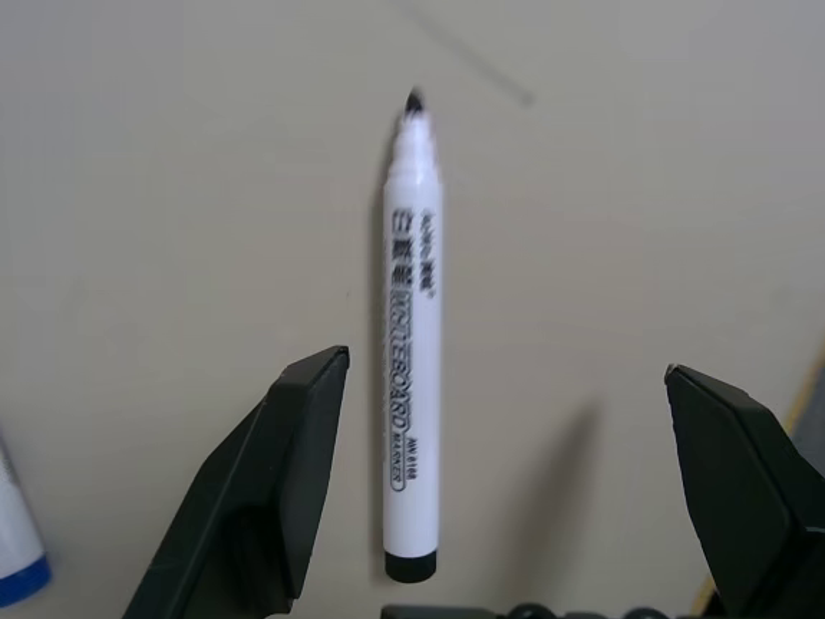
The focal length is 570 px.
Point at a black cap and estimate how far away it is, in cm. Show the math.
Location: (411, 568)
Endpoints: (386, 568), (435, 565)
Size in pixels = √((435 − 386)² + (568 − 565)²) = 49 px
Actual size ≈ 1.4 cm
Depth = focal length × actual size ÷ size in pixels = 570 × 1.4 ÷ 49 = 16.3 cm
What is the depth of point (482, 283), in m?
0.150
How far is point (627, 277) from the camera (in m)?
0.153
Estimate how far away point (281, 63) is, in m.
0.135
